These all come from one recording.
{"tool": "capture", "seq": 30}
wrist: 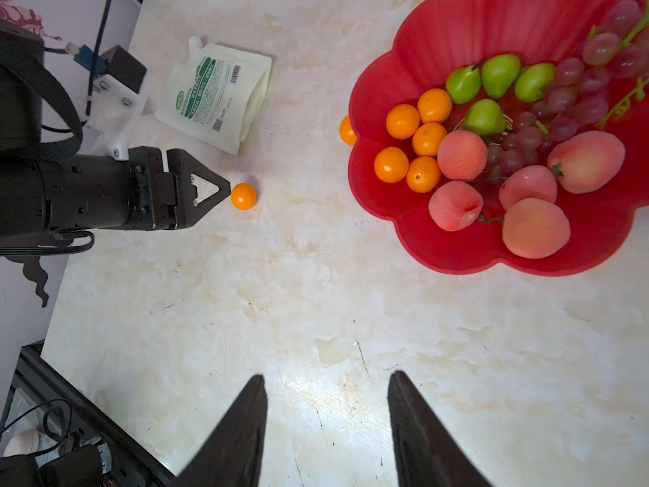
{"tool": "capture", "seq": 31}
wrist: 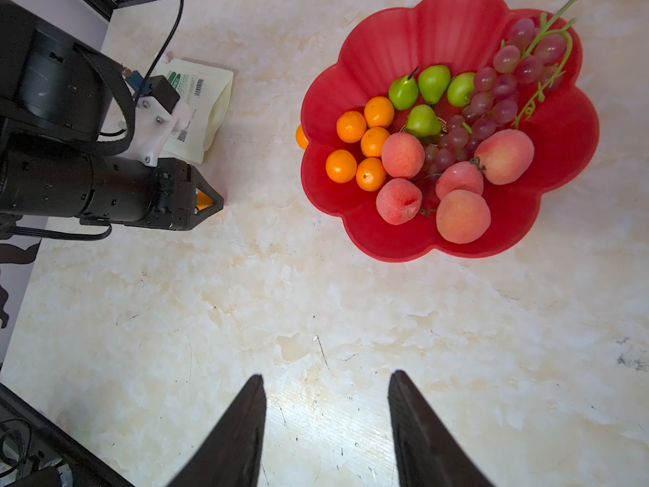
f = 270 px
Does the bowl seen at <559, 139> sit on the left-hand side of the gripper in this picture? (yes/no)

No

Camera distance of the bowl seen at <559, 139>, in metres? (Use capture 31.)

0.223 m

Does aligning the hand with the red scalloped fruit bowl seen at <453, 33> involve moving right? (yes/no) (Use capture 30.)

Yes

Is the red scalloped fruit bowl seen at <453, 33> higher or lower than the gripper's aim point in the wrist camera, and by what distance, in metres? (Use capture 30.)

Up 0.129 m

